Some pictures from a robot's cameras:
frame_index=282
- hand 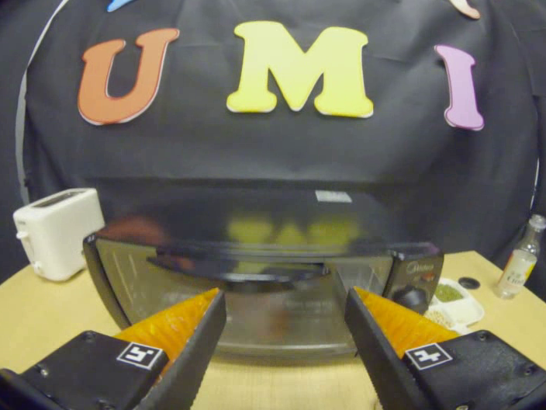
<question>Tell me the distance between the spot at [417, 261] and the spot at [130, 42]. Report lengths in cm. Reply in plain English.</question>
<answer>A string stretched from the spot at [417, 261] to the spot at [130, 42] would measure 81.0 centimetres.</answer>
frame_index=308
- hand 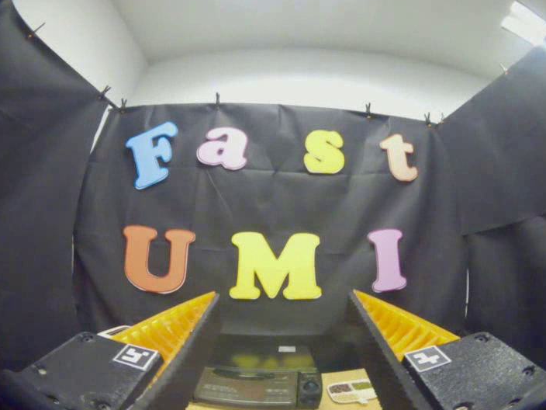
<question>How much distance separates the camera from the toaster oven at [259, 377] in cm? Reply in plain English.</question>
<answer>The image puts the toaster oven at [259, 377] at a depth of 44.4 centimetres.</answer>
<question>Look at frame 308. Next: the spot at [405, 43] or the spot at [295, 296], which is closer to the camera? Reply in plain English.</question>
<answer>Of the spot at [405, 43] and the spot at [295, 296], the lower depth value goes to the spot at [295, 296].</answer>
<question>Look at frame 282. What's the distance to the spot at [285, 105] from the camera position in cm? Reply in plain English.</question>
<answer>The z-distance from the camera to the spot at [285, 105] is 53.7 centimetres.</answer>
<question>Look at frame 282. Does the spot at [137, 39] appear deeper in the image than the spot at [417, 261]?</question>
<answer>yep</answer>
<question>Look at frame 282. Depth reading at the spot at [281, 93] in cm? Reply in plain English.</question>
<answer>Seen from the camera, the spot at [281, 93] lies at a depth of 53.0 centimetres.</answer>
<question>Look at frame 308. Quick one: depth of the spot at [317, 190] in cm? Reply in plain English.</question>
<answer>As far as I can tell, the spot at [317, 190] is 104.8 centimetres from the camera.</answer>
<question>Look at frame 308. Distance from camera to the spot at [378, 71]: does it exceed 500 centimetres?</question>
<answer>nope</answer>
